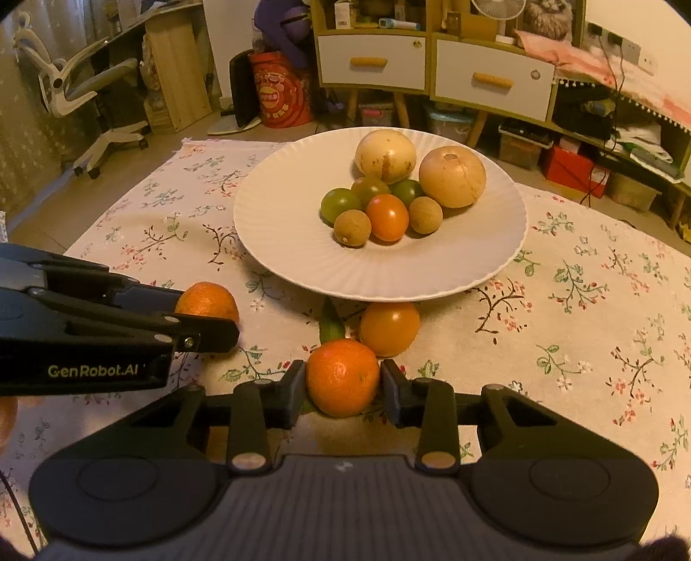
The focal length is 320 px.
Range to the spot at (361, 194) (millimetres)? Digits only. 235
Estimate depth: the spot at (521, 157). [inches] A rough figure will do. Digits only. 35
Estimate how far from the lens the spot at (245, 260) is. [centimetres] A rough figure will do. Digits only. 23
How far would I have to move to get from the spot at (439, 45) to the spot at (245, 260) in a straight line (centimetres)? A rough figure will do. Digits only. 92
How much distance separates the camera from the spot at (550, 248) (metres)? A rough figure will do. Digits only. 0.22
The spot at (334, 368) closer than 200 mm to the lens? Yes.
